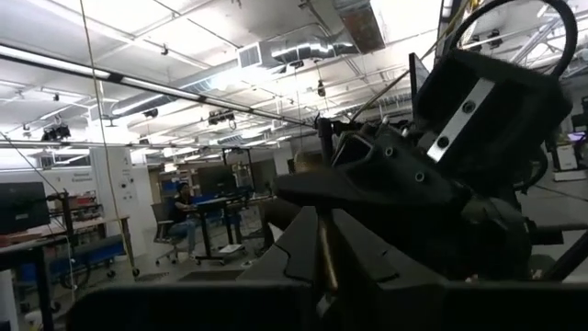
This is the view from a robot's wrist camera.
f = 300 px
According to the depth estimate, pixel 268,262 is 0.2 ft from the camera.
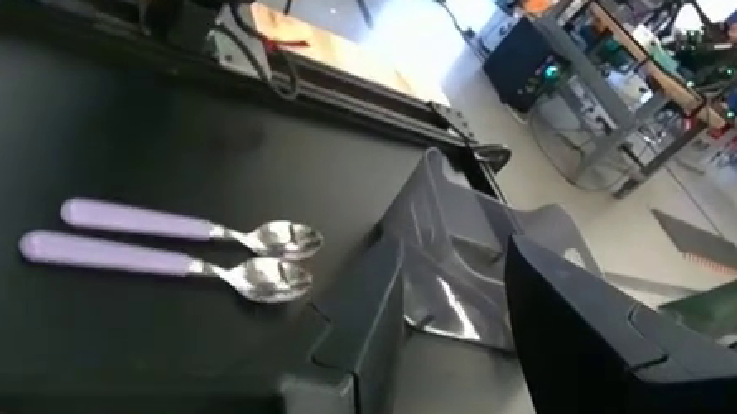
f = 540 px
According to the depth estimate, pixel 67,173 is 1.1 ft from the camera.
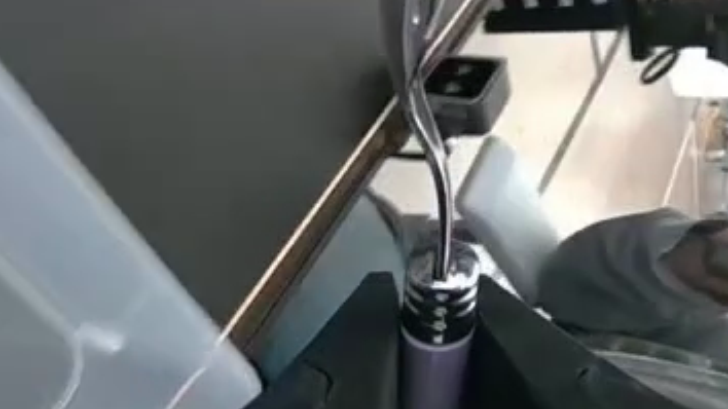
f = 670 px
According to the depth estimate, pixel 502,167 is 2.3 ft from the camera.
